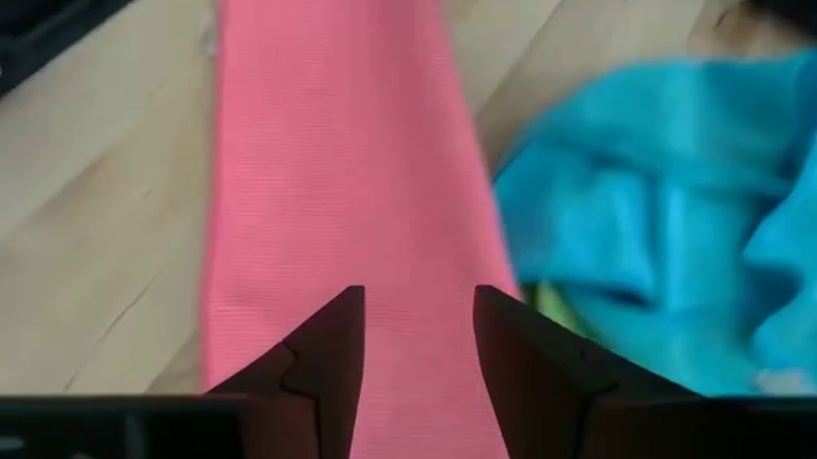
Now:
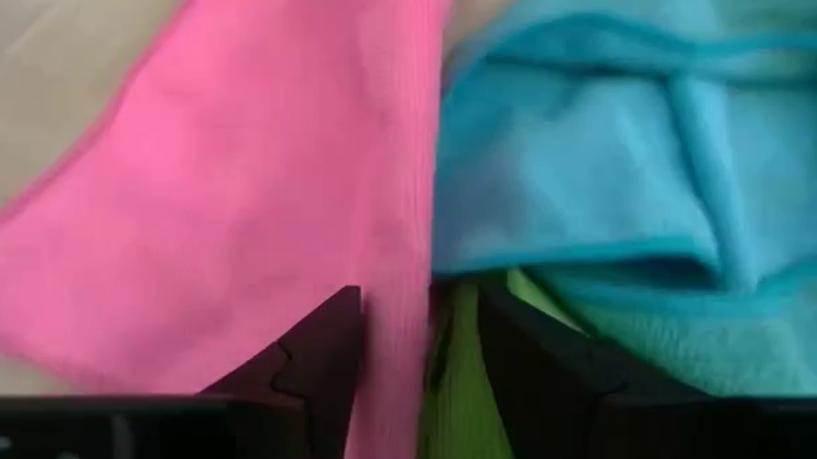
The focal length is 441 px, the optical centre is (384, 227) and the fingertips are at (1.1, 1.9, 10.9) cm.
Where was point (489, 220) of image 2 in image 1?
[536, 248]
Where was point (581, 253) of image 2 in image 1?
[579, 279]
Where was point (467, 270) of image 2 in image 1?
[520, 276]
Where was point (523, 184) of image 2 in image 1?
[556, 227]
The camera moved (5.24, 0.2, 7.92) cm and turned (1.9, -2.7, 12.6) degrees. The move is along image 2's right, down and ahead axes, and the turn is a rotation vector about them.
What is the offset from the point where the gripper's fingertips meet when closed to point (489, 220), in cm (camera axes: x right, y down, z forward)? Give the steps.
In image 1: (536, 248)
Lens distortion: small
Without the rotation = (536, 248) rotated by (-1.9, 2.7, -12.6) degrees = (562, 226)
Disparity in x = 562 − 489 = 73 px
Pixels from centre = 562 − 384 = 178 px
Depth = (focal length × move right − pixels from centre × move ahead) / disparity = (441 × 5.24 − 178 × 7.92) / 73 = (2310.84 − 1409.76) / 73 = 901.08 / 73 = 12.3 cm
Right of the camera = (x − centre x) × depth / focal length = (489 − 384) × 12.3 / 441 = 2.9 cm
Down from the camera = (y − centre y) × depth / focal length = (220 − 227) × 12.3 / 441 = -0.2 cm
From the fingertips = (right, down, depth) − fingertips = (2.9, -0.2, 12.3) − (1.1, 1.9, 10.9) = (1.8, -2.1, 1.4) cm
If I closed now, would that point be between the fingertips? no
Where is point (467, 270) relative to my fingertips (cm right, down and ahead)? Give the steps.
In image 1: (520, 276)
Lens distortion: small
Without the rotation = (520, 276) rotated by (-1.9, 2.7, -12.6) degrees = (553, 258)
Disparity in x = 553 − 467 = 86 px
Pixels from centre = 553 − 384 = 169 px
Depth = (focal length × move right − pixels from centre × move ahead) / disparity = (441 × 5.24 − 169 × 7.92) / 86 = (2310.84 − 1338.48) / 86 = 972.36 / 86 = 11.3 cm
Right of the camera = (x − centre x) × depth / focal length = (467 − 384) × 11.3 / 441 = 2.1 cm
Down from the camera = (y − centre y) × depth / focal length = (270 − 227) × 11.3 / 441 = 1.1 cm
From the fingertips = (right, down, depth) − fingertips = (2.1, 1.1, 11.3) − (1.1, 1.9, 10.9) = (1.0, -0.8, 0.4) cm
If I closed now, would that point be between the fingertips? maybe
